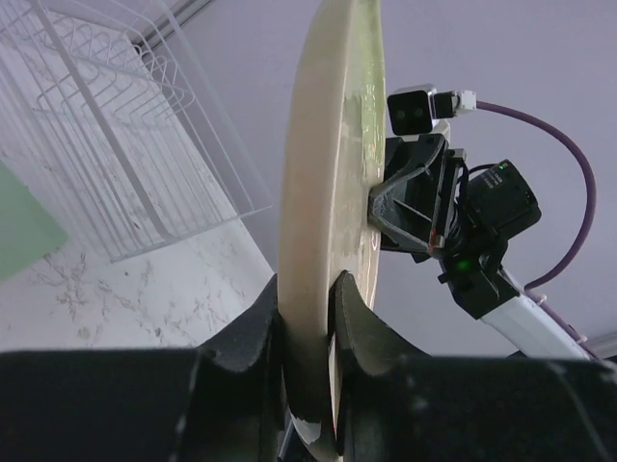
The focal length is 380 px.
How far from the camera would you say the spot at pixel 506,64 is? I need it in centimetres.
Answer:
approximately 66.0 cm
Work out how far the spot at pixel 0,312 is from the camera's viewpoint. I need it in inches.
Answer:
approximately 12.9 in
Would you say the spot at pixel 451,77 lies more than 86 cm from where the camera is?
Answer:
no
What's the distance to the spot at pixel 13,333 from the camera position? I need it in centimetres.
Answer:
approximately 33.0 cm
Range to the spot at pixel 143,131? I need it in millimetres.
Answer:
approximately 630 mm
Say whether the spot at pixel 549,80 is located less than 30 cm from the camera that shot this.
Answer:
no
